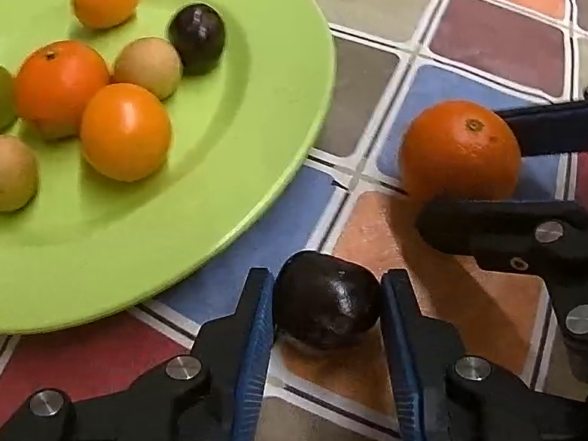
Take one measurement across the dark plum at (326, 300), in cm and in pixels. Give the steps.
Actual size ~ 2.5 cm
Edge pixels: (311, 349), (340, 258)
Apparent size = sqrt((340 - 311)**2 + (349 - 258)**2) = 96 px
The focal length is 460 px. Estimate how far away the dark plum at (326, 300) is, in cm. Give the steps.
Depth = focal length * actual size / apparent size = 460 * 2.5 / 96 = 12.0 cm
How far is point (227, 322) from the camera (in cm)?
9.7
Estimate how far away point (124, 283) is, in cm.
11.5
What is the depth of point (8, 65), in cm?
19.1
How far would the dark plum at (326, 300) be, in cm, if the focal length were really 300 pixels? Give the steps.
Depth = focal length * actual size / apparent size = 300 * 2.5 / 96 = 7.8 cm
